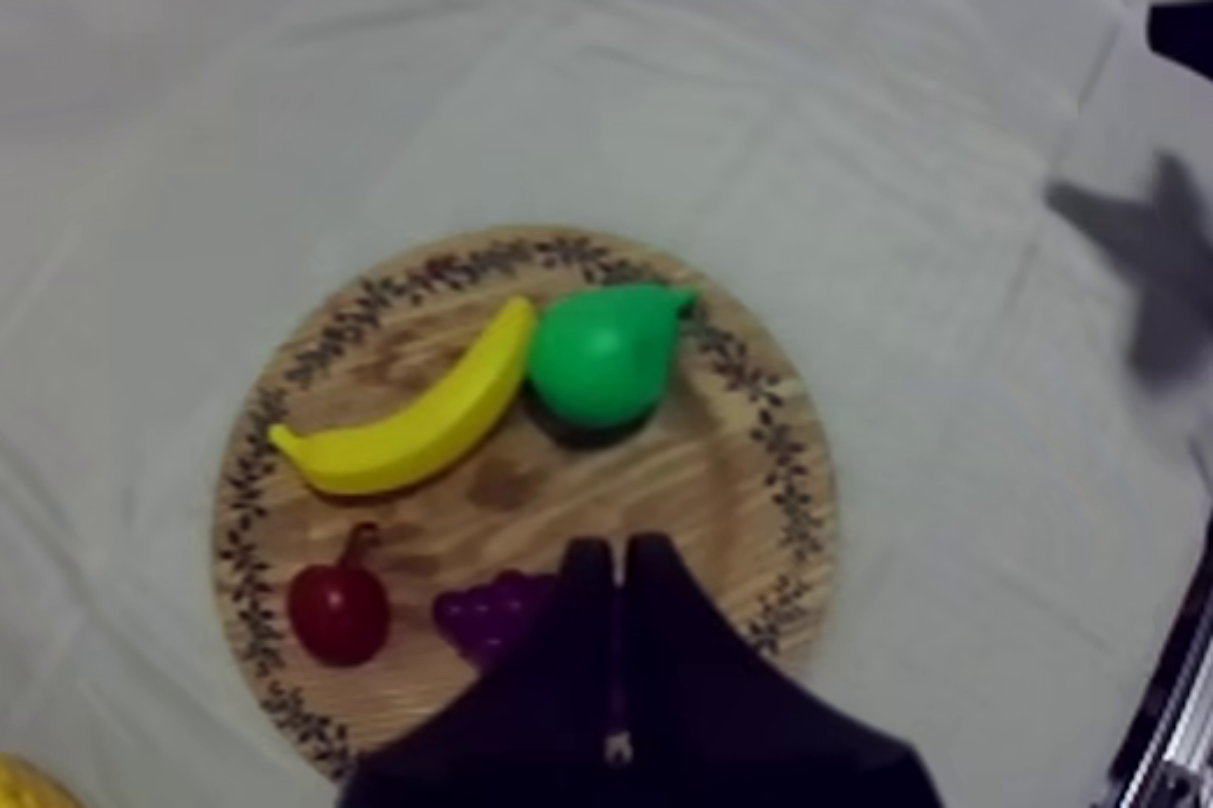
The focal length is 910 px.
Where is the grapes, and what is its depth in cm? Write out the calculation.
Location: (487, 613)
Endpoints: (452, 642), (521, 573)
Size in the image = sqrt((521 - 452)**2 + (642 - 573)**2) = 98 px
Real size ~ 4.6 cm
Distance from the camera = focal length * real size / size in the image = 910 * 4.6 / 98 = 42.7 cm
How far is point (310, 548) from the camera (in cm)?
45.4
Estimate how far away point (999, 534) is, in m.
0.43
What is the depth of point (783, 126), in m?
0.54
